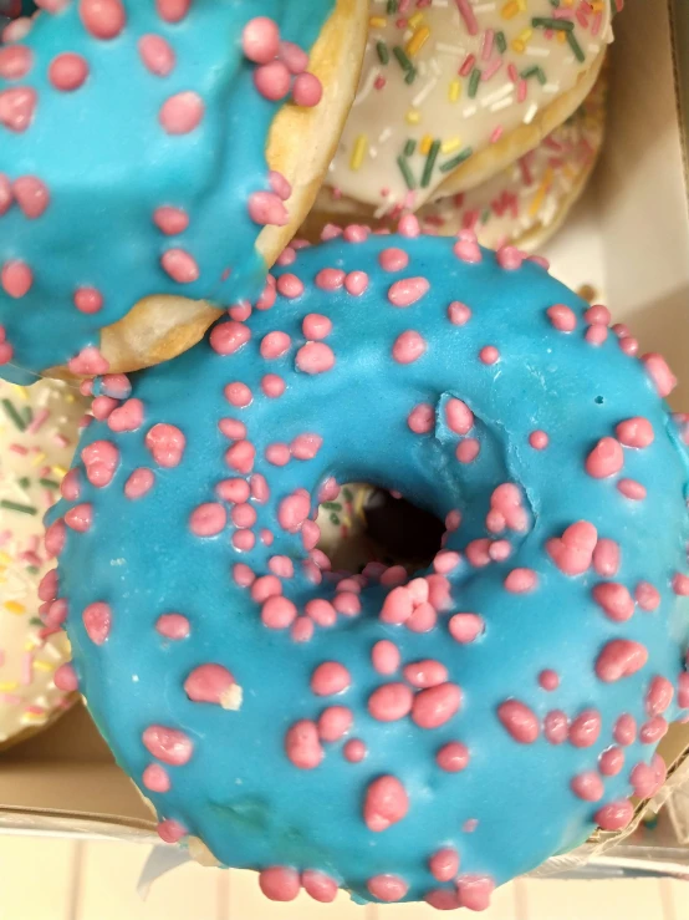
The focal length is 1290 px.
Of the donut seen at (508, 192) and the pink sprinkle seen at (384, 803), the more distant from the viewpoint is the donut.
